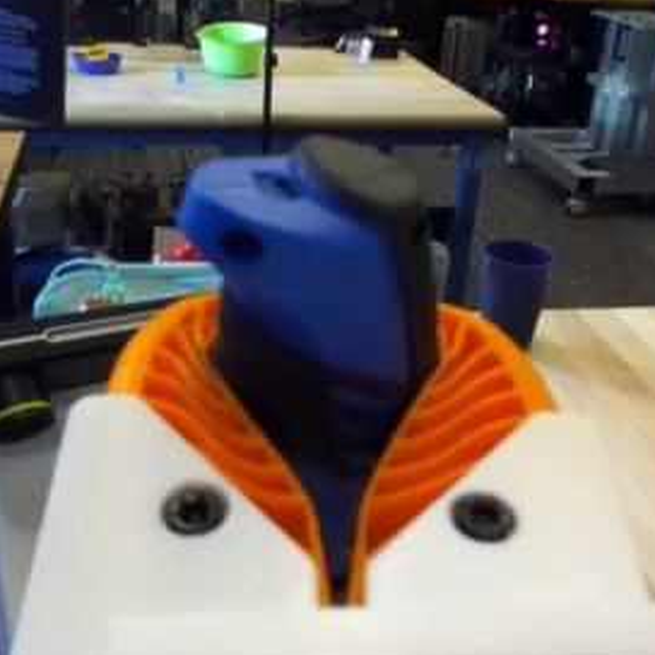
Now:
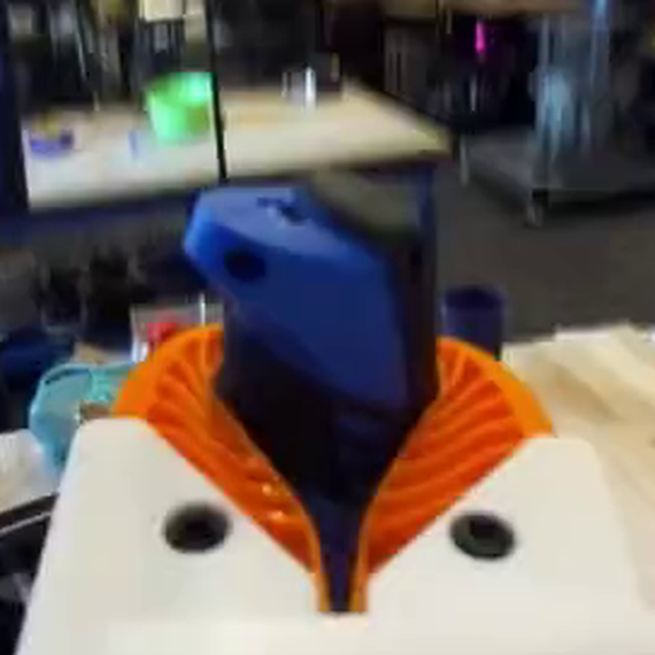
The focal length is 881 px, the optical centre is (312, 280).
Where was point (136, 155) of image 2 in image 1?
[180, 85]
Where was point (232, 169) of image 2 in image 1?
[276, 114]
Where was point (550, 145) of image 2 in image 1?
[602, 138]
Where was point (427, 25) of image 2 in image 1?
[492, 5]
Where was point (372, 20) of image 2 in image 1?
out of view
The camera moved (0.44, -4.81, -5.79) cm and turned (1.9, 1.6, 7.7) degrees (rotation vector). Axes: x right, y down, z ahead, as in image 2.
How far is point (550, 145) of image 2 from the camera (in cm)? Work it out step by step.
Match in image 1: (602, 138)
Lens distortion: small
With the camera's turn undone = (602, 138) rotated by (-1.9, -1.6, -7.7) degrees = (554, 133)
Shift in y = 133 − 145 = -12 px
Pixels from centre = 133 − 280 = -147 px
Depth = (focal length × move down − pixels from centre × move ahead) ÷ shift = (881 × (-4.81) − (-147) × (-5.79)) ÷ (-12) = (-4237.61 − 851.13) ÷ (-12) = -5088.74 ÷ (-12) = 424.1 cm
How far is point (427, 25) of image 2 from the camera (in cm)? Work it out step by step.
Match in image 1: (492, 5)
Lens distortion: small
With the camera's turn undone = (492, 5) rotated by (-1.9, -1.6, -7.7) degrees = (429, 18)
Shift in y = 18 − 25 = -7 px, too small to triangulate
Depth ≈ 488.3 cm
